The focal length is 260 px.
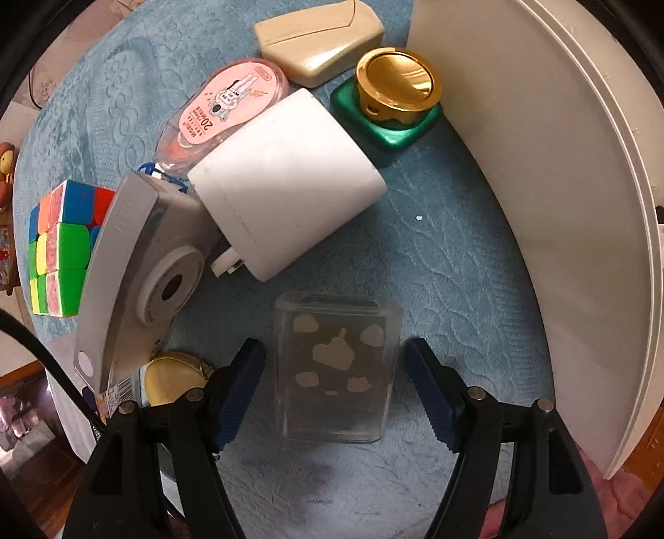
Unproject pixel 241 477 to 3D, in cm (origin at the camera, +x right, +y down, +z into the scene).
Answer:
(-8.3, 18.2, 16.8)

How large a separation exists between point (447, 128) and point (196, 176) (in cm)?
15.6

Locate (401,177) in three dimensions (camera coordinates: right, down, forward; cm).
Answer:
(4.1, -6.0, 14.1)

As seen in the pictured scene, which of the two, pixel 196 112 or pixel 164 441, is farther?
pixel 196 112

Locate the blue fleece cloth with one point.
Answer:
(456, 290)

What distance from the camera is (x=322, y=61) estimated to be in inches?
4.60

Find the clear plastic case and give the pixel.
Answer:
(336, 368)

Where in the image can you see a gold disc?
[174, 381]

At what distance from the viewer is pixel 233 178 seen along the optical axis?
0.342 feet

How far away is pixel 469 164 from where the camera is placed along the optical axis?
0.14 m

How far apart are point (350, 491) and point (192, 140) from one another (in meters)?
0.30

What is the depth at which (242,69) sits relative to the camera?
0.388 ft

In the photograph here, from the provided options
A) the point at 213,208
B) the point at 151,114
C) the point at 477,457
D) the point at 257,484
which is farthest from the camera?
the point at 257,484

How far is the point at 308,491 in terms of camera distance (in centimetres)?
16.9

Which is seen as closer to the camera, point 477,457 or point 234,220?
point 477,457

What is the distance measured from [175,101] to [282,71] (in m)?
0.10

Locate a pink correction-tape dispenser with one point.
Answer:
(224, 108)

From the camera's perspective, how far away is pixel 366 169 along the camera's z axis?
10.5 cm

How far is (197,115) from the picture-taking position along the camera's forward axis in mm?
123

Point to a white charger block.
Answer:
(286, 186)

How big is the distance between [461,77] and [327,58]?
0.08 meters

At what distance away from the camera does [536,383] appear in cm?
15.2

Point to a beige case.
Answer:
(319, 37)
